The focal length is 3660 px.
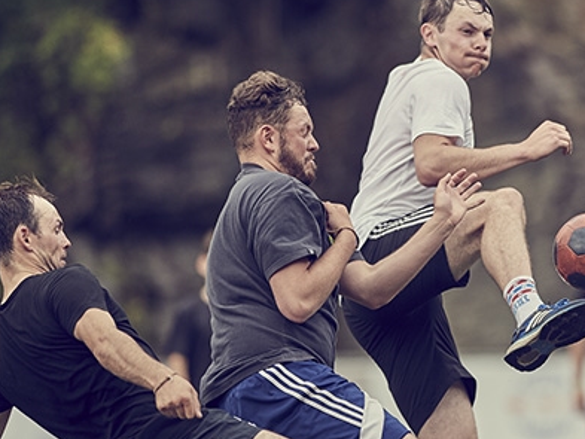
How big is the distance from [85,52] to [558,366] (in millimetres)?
14865

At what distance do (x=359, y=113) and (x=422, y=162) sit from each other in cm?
3877

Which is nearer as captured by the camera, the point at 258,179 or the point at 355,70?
the point at 258,179

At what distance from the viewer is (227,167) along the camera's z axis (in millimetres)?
50575

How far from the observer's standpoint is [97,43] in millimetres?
49371

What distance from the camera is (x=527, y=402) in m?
36.0

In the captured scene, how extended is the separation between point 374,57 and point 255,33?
198cm

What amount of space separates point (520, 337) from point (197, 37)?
127 ft

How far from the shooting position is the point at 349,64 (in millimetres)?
51121

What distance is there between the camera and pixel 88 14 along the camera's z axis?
50.0 metres

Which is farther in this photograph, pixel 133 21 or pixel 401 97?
pixel 133 21

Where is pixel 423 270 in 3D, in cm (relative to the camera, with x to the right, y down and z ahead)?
(44, 17, 1241)

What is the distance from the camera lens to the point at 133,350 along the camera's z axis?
34.1 ft

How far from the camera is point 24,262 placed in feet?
36.2

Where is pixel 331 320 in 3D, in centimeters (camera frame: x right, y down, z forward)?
(12, 32, 1159)

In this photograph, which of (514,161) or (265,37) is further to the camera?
(265,37)

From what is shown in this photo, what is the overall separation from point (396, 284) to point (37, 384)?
4.60 ft

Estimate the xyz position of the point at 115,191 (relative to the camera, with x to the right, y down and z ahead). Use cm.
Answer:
(-245, -39, 5075)

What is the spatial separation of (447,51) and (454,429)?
4.45ft

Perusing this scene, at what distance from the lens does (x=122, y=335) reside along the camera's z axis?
10.5m

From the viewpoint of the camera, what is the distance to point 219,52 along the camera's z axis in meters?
50.3
